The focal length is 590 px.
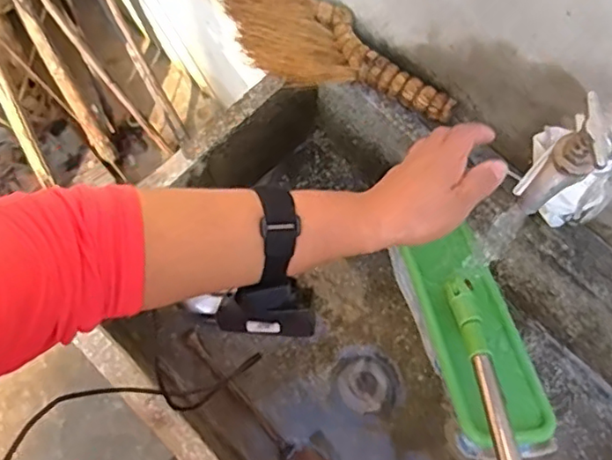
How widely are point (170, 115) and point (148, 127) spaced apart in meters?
0.068

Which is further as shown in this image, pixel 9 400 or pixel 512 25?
pixel 9 400

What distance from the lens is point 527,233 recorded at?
27.48 inches

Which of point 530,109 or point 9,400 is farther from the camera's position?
point 9,400

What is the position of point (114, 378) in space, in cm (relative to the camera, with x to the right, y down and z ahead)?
(-20.7, 16.0, 65.6)

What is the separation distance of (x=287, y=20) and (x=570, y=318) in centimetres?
53.1

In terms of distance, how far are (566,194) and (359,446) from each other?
18.26 inches

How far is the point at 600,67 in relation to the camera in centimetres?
50.9

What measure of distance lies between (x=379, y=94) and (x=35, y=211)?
0.498 m

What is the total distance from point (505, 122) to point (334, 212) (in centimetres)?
34.2

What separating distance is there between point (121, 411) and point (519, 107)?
113.5 centimetres

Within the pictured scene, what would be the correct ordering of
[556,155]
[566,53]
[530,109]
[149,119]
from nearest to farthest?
1. [556,155]
2. [566,53]
3. [530,109]
4. [149,119]

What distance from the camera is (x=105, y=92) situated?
1582 millimetres

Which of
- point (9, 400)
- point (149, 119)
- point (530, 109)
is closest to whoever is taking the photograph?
point (530, 109)

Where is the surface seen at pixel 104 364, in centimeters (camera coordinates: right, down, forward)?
(-22.2, 14.7, 66.7)

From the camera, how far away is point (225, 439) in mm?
830

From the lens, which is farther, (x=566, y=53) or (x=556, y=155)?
(x=566, y=53)

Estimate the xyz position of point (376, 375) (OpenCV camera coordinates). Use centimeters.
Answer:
(10.1, 20.9, 85.5)

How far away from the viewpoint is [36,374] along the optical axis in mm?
1449

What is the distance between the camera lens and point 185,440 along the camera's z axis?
64.5cm

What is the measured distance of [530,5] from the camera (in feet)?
1.710

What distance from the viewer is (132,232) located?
37.3cm

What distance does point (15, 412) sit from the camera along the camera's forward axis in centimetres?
143.3
